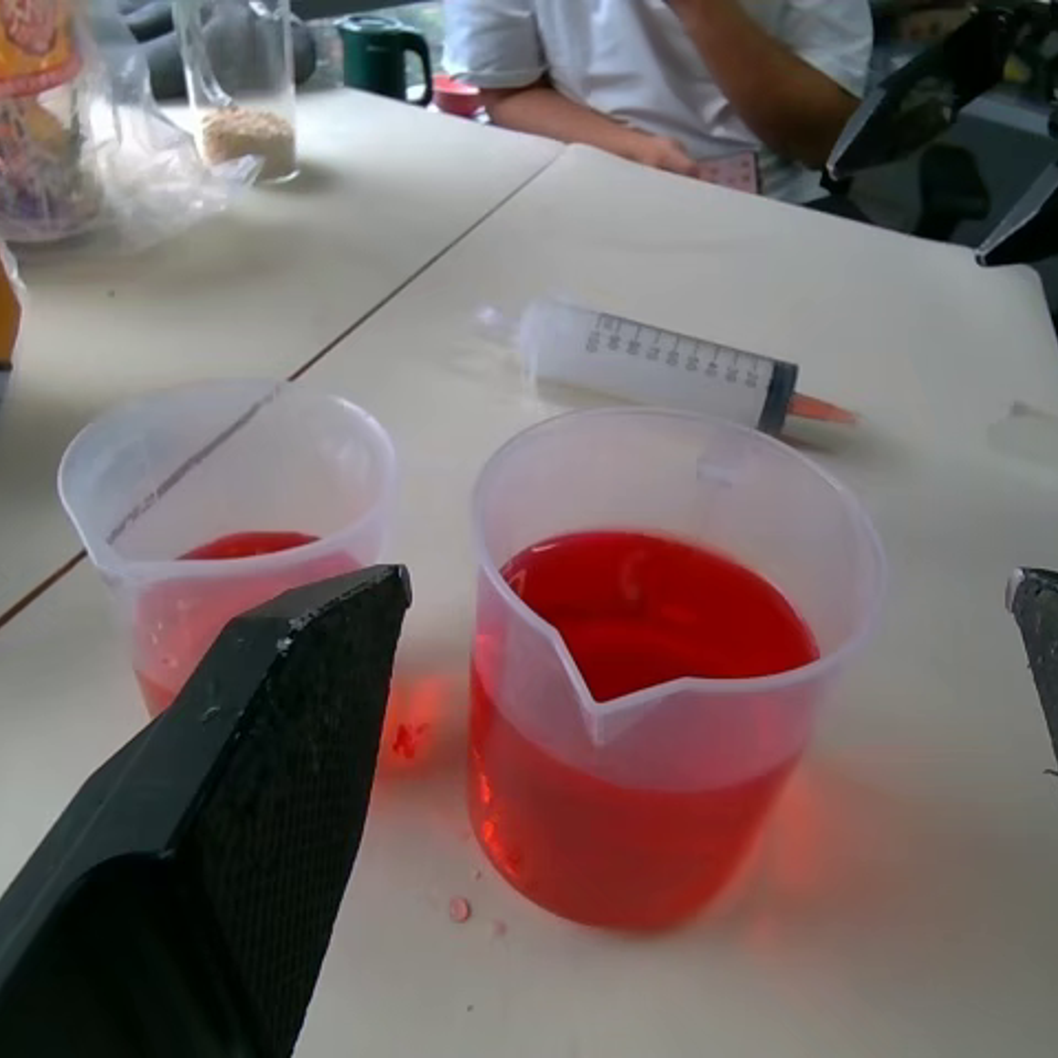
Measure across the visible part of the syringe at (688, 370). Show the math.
Physical size ~ 15.4 cm
Edge pixels: (514, 333), (820, 399)
Apparent size = sqrt((820 - 514)**2 + (399 - 333)**2) = 313 px
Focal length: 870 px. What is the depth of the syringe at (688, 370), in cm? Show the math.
Depth = focal length * physical size / apparent size = 870 * 15.4 / 313 = 42.8 cm
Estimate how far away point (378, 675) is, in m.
0.093
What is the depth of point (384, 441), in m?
0.228
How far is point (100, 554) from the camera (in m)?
0.194
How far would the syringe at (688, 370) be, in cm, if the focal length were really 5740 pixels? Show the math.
Depth = focal length * physical size / apparent size = 5740 * 15.4 / 313 = 282.4 cm
